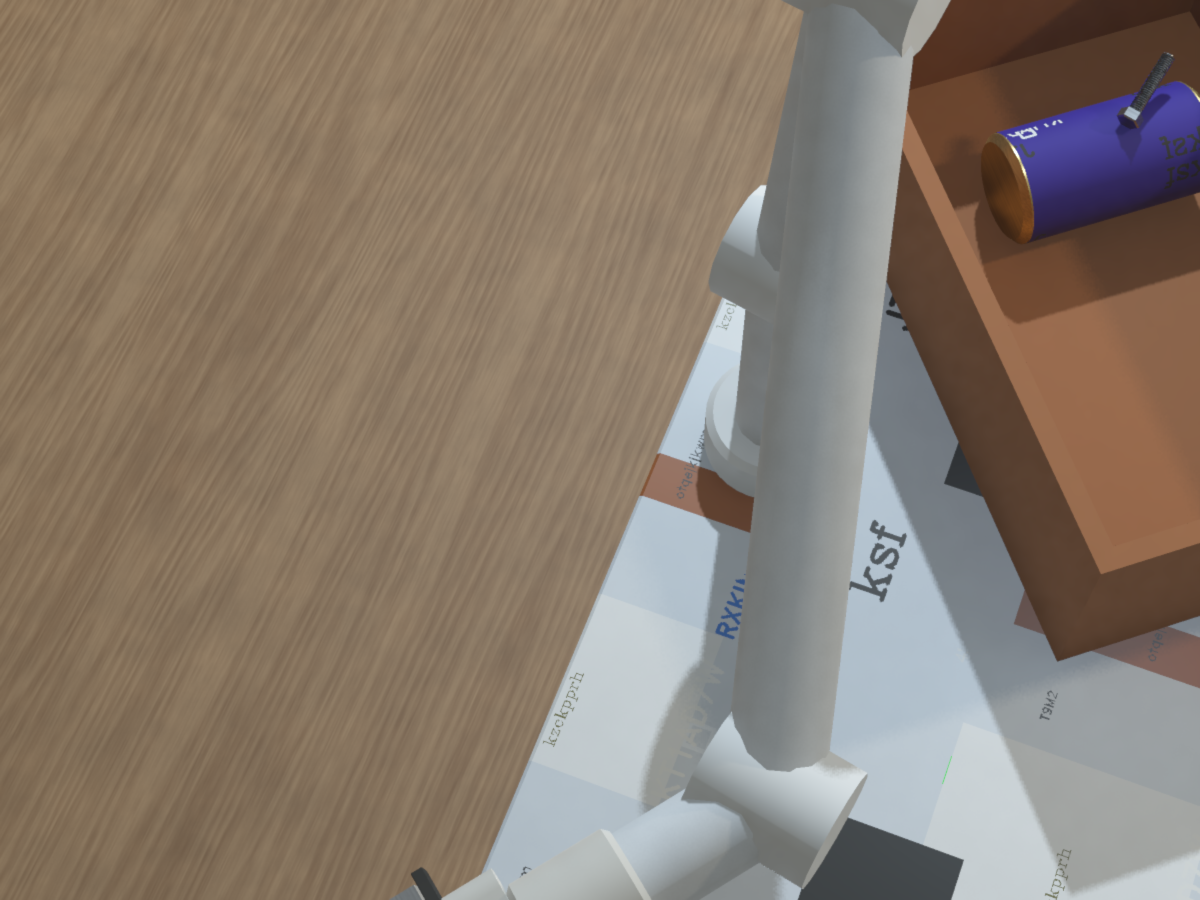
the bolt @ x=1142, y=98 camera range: 122 centimeters
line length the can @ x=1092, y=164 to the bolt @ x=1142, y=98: 5 centimeters
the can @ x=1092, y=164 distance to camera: 123 centimeters
